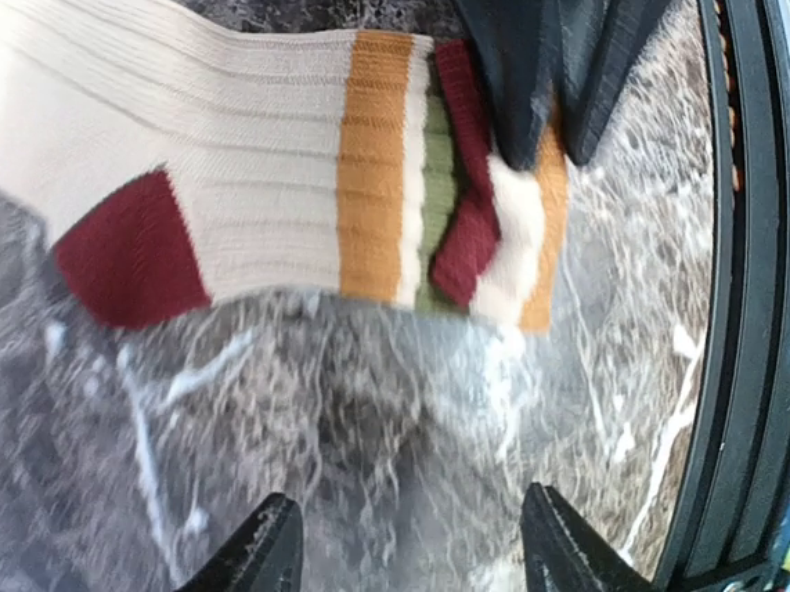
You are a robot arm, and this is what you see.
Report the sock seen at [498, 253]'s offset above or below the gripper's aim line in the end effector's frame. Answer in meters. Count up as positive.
0.041
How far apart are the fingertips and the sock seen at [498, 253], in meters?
0.065
